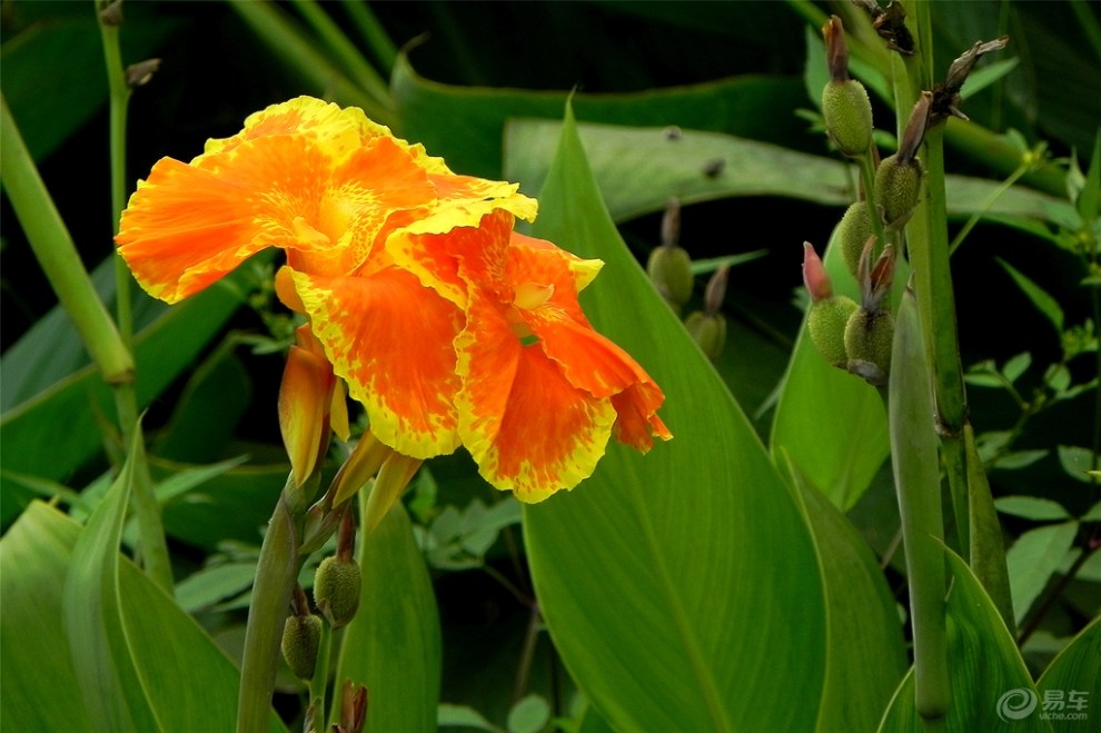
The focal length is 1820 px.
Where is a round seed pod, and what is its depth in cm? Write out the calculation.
Position in the image: (847, 116)
Endpoints: (840, 81), (856, 157)
Size in the image = sqrt((856 - 840)^2 + (157 - 81)^2) = 78 px
Real size: about 2.0 cm
Distance from the camera = focal length * real size / size in the image = 1820 * 2.0 / 78 = 46.7 cm
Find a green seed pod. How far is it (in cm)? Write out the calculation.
Position in the image: (870, 344)
Endpoints: (869, 310), (871, 384)
Size in the image = sqrt((871 - 869)^2 + (384 - 310)^2) = 74 px
Real size: about 1.8 cm
Distance from the camera = focal length * real size / size in the image = 1820 * 1.8 / 74 = 44.3 cm
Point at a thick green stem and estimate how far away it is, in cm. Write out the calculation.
Position in the image: (918, 507)
Endpoints: (908, 290), (934, 714)
Size in the image = sqrt((934 - 908)^2 + (714 - 290)^2) = 425 px
Real size: about 10.0 cm
Distance from the camera = focal length * real size / size in the image = 1820 * 10.0 / 425 = 42.8 cm
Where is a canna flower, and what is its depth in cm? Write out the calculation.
Position in the image: (396, 297)
Endpoints: (165, 159), (645, 448)
Size in the image = sqrt((645 - 165)^2 + (448 - 159)^2) = 560 px
Real size: about 13.2 cm
Distance from the camera = focal length * real size / size in the image = 1820 * 13.2 / 560 = 42.9 cm
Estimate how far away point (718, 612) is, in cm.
54.3
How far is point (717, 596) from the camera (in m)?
0.544
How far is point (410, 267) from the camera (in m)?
0.414
